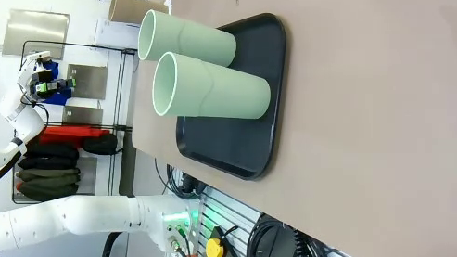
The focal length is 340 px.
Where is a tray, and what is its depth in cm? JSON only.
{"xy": [233, 145], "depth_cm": 57.8}
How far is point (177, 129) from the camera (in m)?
0.765
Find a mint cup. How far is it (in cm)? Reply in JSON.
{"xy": [191, 86], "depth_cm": 41.6}
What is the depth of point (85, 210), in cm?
86.4
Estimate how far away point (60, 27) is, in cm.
374.4
